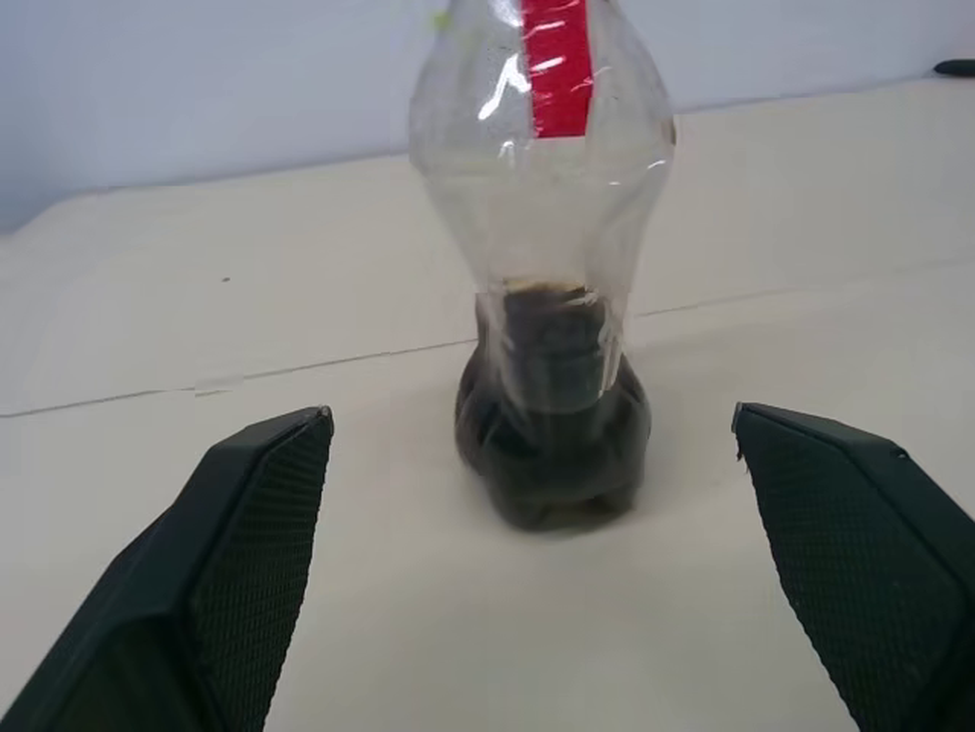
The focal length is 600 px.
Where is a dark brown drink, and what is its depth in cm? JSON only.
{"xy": [556, 443], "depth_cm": 15.3}
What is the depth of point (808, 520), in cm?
8.0
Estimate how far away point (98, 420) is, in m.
0.239
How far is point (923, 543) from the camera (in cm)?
6.1
